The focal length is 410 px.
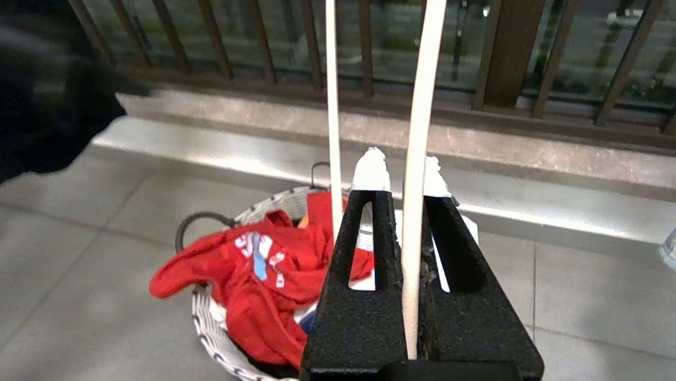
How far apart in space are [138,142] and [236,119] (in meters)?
0.446

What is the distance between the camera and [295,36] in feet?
3.108

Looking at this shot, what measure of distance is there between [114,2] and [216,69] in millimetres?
280

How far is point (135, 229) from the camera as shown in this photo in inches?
46.72

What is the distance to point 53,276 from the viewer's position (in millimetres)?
1128

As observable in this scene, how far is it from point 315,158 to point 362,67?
264mm

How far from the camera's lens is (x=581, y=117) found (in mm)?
822

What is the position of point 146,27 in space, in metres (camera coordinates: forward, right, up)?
(1.078, -0.493, 0.422)

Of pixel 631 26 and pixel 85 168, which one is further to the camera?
pixel 85 168

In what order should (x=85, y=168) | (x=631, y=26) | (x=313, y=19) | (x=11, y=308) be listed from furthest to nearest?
(x=85, y=168) → (x=11, y=308) → (x=313, y=19) → (x=631, y=26)

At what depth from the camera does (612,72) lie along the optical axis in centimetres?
76.3

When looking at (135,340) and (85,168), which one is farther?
(85,168)

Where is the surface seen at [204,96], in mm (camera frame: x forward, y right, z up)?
(1106, -354, 250)

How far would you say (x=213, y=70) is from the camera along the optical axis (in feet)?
3.576

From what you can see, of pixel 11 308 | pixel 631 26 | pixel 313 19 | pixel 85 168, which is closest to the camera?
pixel 631 26

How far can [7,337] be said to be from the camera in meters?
1.040

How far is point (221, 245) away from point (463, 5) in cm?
63.6

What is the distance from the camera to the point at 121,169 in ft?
4.454

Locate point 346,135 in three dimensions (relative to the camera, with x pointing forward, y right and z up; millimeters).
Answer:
(956, 21, 130)

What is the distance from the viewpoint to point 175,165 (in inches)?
50.14

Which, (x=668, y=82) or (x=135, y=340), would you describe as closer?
(x=668, y=82)

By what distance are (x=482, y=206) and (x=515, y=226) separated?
0.091 m

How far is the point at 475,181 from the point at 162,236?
33.12 inches
